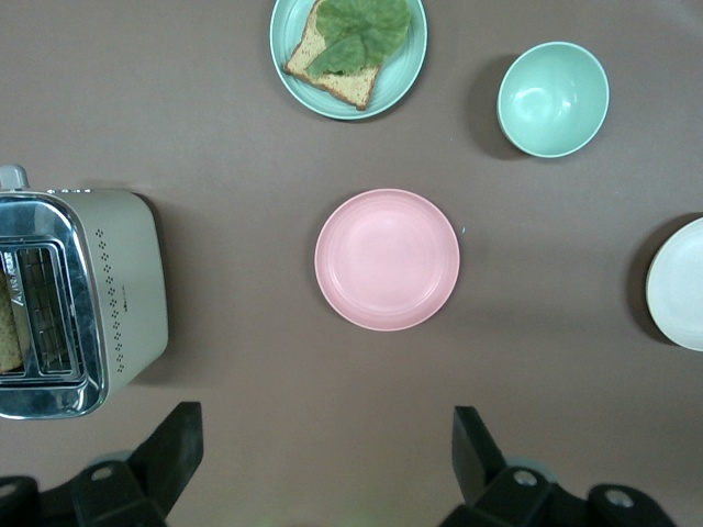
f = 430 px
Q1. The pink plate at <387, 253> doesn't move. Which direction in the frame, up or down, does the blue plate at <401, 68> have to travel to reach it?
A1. down

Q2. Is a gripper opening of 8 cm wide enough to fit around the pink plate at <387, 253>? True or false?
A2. false

